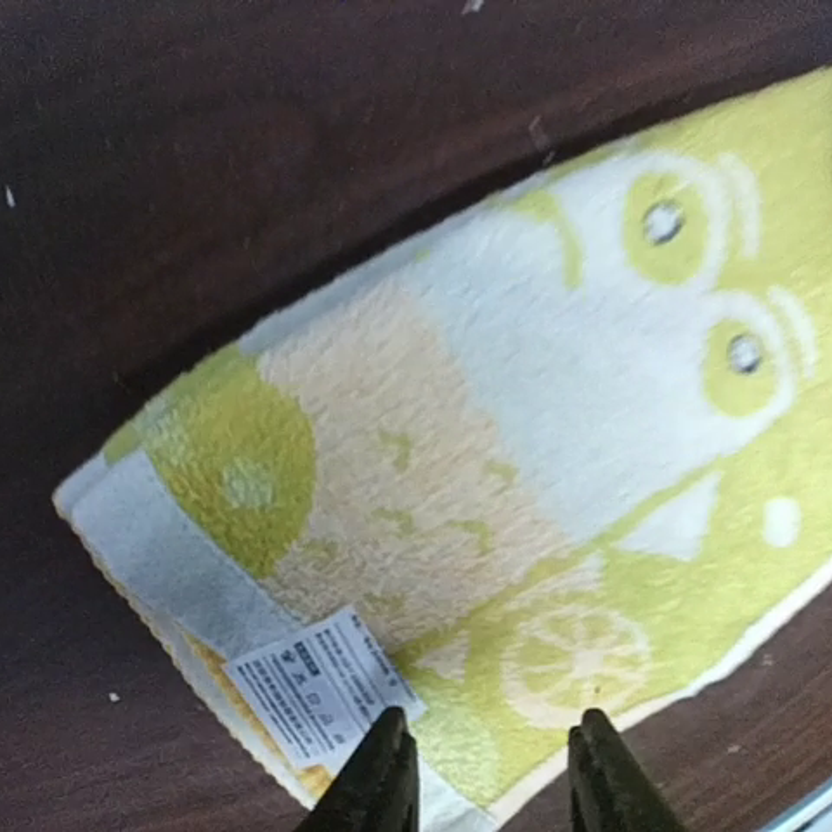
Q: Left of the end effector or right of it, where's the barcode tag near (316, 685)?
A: left
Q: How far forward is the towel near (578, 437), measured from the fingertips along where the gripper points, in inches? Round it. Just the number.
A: 2
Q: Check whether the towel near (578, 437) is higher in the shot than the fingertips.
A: yes
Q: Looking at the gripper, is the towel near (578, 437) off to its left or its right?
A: right
